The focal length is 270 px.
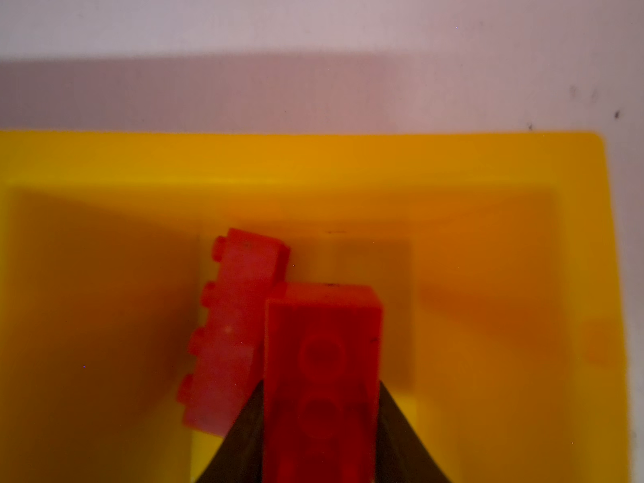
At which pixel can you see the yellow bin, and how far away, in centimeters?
(488, 167), 5.2 centimeters

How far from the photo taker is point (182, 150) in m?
0.052

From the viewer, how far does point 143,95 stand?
137mm

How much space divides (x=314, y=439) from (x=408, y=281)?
0.244 feet

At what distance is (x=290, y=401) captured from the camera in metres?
0.068

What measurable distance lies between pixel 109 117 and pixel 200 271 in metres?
0.094

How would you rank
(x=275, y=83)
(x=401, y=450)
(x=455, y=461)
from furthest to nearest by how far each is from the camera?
1. (x=275, y=83)
2. (x=455, y=461)
3. (x=401, y=450)

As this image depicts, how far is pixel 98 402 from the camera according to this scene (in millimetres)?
70

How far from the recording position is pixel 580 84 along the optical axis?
0.436 ft

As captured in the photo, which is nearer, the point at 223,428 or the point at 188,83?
the point at 223,428

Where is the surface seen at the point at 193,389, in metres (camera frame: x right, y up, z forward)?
(-0.045, -0.049, 0.094)

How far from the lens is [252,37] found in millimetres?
139

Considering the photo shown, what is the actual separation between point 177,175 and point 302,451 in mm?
68

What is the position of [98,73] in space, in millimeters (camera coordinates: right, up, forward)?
(-117, 83, 139)

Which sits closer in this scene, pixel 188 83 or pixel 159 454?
pixel 159 454

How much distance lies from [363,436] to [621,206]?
15.3cm

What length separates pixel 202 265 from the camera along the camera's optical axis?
11.8cm

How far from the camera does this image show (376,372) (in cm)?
7.0
